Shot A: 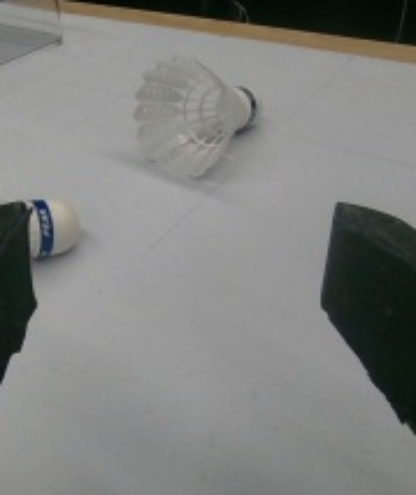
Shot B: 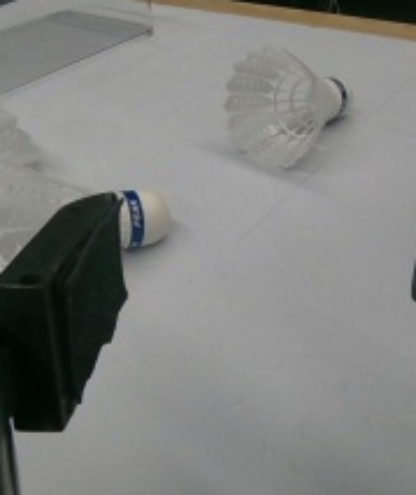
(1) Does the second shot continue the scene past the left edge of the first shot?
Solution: Yes
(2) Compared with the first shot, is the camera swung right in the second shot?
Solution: No
